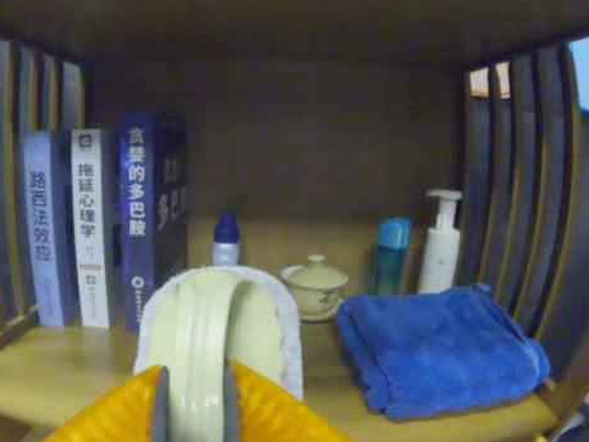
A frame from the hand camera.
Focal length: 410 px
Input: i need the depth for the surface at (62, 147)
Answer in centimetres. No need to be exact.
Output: 37
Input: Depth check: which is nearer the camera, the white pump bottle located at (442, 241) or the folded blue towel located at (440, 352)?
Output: folded blue towel
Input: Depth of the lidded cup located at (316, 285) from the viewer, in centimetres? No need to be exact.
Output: 47
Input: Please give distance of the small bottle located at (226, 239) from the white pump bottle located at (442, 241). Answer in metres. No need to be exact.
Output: 0.26
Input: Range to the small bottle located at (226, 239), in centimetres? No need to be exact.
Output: 47
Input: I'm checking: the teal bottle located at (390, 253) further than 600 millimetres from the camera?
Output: nope
